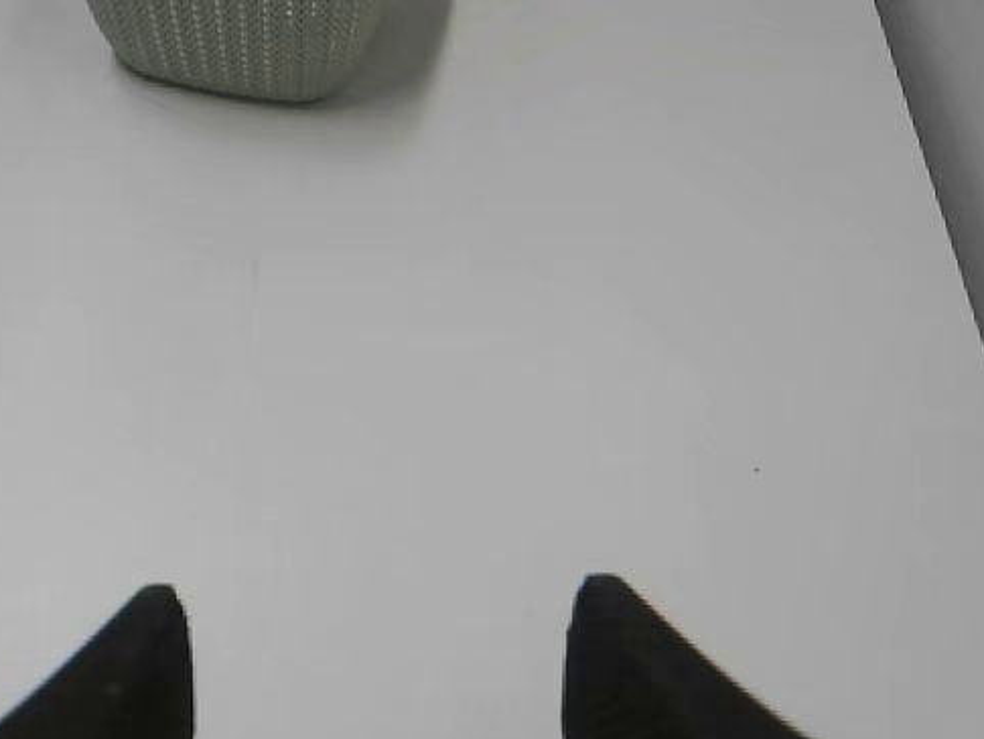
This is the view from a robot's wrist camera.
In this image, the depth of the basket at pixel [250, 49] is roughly 44.6 cm.
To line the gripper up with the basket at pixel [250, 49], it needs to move 5.3 cm left.
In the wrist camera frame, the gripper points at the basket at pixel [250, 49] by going up.
